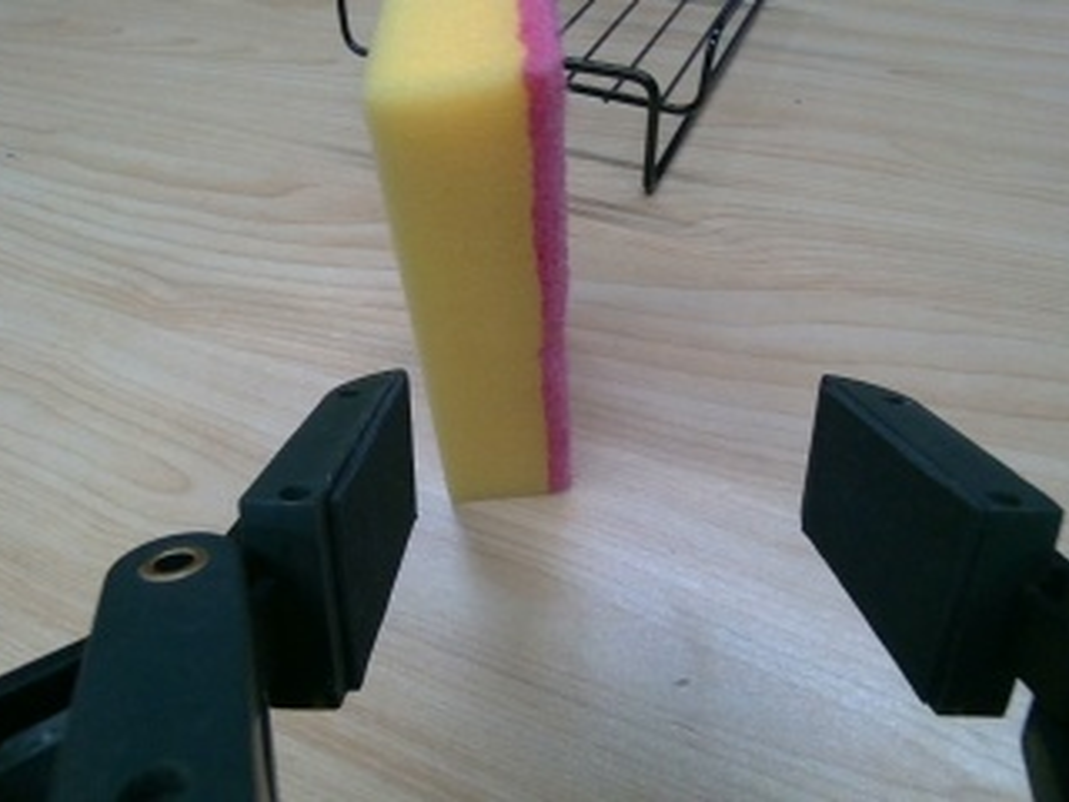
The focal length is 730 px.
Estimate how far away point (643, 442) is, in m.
0.20
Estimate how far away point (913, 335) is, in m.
0.22
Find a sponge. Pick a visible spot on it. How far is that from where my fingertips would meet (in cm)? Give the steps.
Where the fingertips would meet: pixel (607, 443), depth: about 11.2 cm
Sponge: pixel (466, 91), depth: about 10.4 cm
Forward = object depth - fingertip depth = 10.4 - 11.2 = -0.8 cm
Right of the fingertips: about -2.1 cm
Down from the fingertips: about -5.1 cm
Distance = sqrt(forward^2 + right^2 + down^2) = sqrt((-0.8)^2 + (-2.1)^2 + (-5.1)^2) = 5.6 cm
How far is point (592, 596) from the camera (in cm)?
16.8
